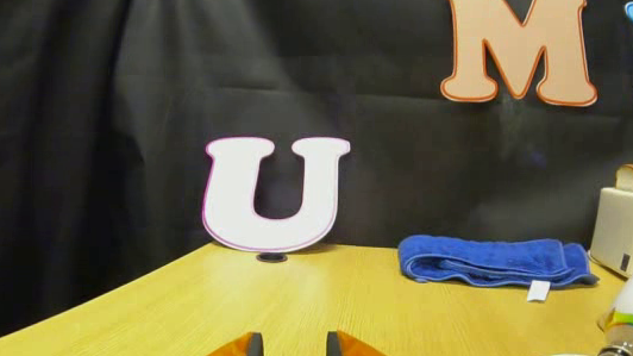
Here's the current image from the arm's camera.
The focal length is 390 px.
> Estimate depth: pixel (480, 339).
33.8 cm
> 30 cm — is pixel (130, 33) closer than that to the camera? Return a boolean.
false
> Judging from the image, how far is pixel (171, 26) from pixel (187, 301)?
67.6 cm
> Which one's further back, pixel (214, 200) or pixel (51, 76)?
pixel (214, 200)
